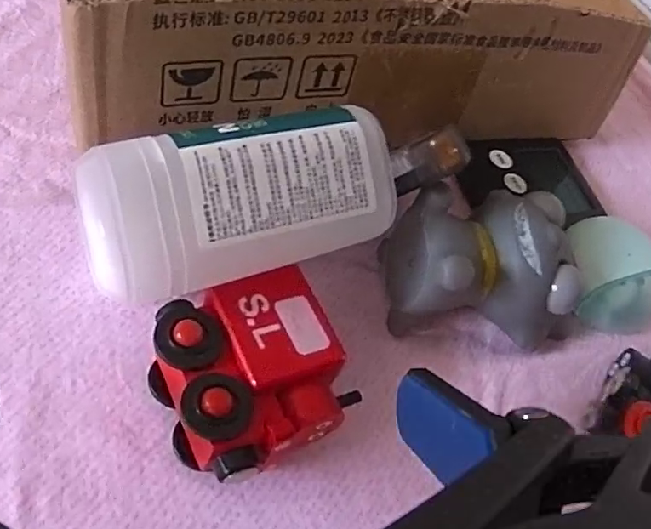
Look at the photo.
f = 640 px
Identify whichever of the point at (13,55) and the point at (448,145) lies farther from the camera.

The point at (13,55).

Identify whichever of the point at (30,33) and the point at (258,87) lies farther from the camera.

The point at (30,33).

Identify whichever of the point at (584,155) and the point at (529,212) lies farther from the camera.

The point at (584,155).

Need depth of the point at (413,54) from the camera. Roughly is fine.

Approximately 220 mm.

